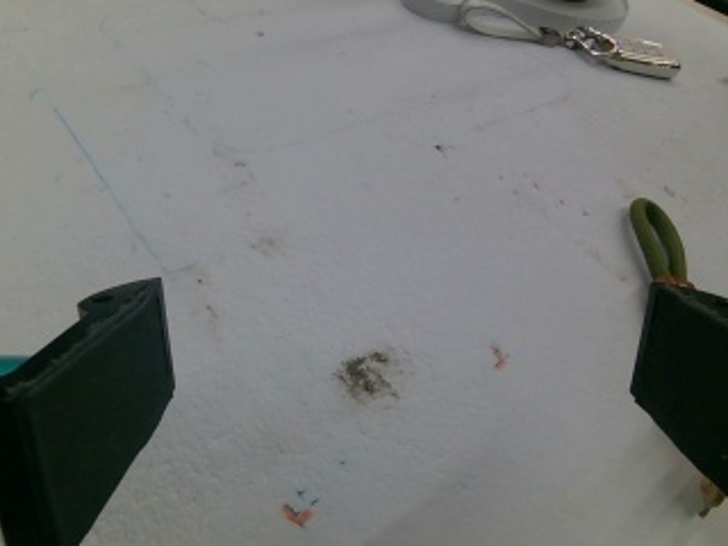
What's the z-distance of the spot at pixel (608, 510) from the camera? Give it in centimeters.
approx. 17.0 centimeters
Of the two, the spot at pixel (12, 51) and the spot at pixel (472, 42), which one is farther back?
the spot at pixel (472, 42)
The spot at pixel (440, 108) — depth? Give it in centimeters.
approx. 31.9 centimeters
From this vantage point, how far off is the spot at pixel (244, 189)? Give it in centimeters.
approx. 23.6 centimeters
Q: distance between the spot at pixel (615, 119) and the spot at pixel (12, 51)? Give it in centimeters.
approx. 38.9 centimeters
Which sits closer to the camera, the spot at pixel (615, 119) or the spot at pixel (315, 135), in this frame?
the spot at pixel (315, 135)
Can you estimate how far the spot at pixel (440, 108) is from the spot at pixel (244, 189)? Give it in centimeters.
approx. 15.0 centimeters
